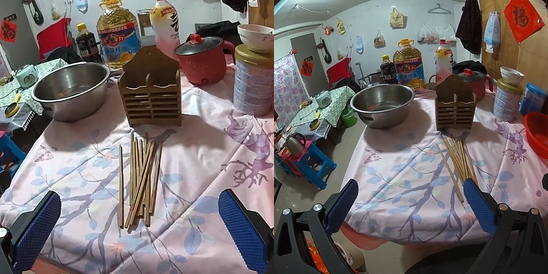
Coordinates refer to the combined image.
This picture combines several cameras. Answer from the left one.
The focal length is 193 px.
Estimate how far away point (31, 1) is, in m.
2.197
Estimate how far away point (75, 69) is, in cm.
68.2
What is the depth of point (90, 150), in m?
0.487
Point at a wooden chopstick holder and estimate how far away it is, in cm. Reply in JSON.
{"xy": [150, 94], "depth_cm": 44.8}
